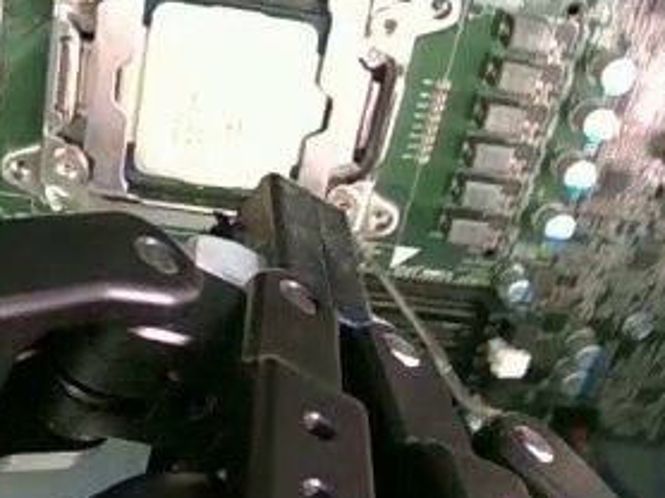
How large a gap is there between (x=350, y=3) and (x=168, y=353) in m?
0.129

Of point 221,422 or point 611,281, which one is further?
point 611,281

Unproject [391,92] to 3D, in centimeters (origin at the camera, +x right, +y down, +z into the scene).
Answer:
(1.3, -3.7, 23.2)

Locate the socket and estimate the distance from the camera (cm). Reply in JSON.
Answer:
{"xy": [75, 41], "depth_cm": 21.4}

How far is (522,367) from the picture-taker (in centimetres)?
26.1

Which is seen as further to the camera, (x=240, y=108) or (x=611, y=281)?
(x=611, y=281)

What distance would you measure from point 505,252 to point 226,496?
191mm

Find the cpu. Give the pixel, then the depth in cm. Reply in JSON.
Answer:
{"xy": [228, 87], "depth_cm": 22.2}

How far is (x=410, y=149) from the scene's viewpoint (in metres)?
0.246

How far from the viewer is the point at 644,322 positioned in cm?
27.9

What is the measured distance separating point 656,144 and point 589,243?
0.030 metres

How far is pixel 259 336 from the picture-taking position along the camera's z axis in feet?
0.346

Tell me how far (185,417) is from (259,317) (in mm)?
15

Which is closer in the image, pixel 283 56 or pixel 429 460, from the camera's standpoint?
pixel 429 460

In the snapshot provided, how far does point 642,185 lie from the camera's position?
0.260 meters

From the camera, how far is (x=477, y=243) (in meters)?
0.254

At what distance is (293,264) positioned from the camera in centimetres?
13.1

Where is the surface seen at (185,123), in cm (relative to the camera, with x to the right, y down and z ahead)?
(-3.5, -3.0, 22.5)

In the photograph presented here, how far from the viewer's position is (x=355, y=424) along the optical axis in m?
0.096
